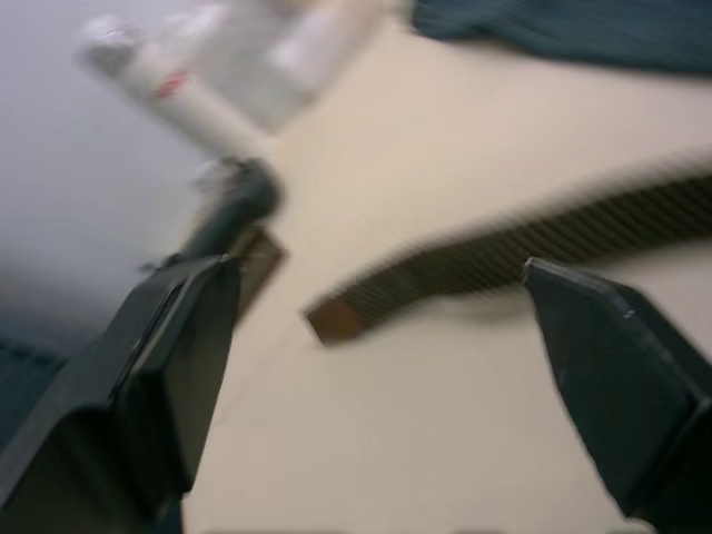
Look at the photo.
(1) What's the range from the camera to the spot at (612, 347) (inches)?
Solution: Roughly 2.7 in
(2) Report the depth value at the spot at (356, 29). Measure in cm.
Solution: Roughly 49.9 cm
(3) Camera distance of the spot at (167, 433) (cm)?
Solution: Roughly 6.2 cm
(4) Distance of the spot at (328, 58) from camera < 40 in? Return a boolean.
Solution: True
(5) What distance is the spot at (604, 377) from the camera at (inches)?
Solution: Roughly 2.8 in
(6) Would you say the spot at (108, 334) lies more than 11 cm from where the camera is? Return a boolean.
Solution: False
